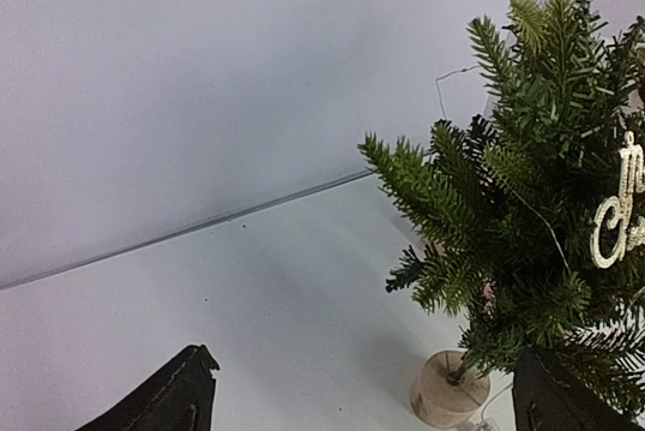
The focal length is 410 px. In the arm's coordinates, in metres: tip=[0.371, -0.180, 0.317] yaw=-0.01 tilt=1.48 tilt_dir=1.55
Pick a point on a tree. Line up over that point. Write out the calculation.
Tree: at (546, 204)
Where the gripper would land: below the image
Error right in the image ≈ 0.084 m
Error up in the image ≈ 0.089 m
Image right, in the arm's axes = (cos(yaw), sin(yaw)) = (cos(-0.01), sin(-0.01)) = (1.000, -0.010)
Image up, in the arm's axes = (-sin(yaw), cos(yaw)) = (0.010, 1.000)
Move = error right * image right + error up * image up = 0.084 * (1.000, -0.010) + 0.089 * (0.010, 1.000) = (0.085, 0.088) m
Target = tip + move = (0.371, -0.180) + (0.085, 0.088) = (0.456, -0.092) m
Length of the move = sqrt(0.085^2 + 0.088^2) = 0.122 m
Lined up before moving (within 0.02 m)? 0.122 >= 0.02, so no
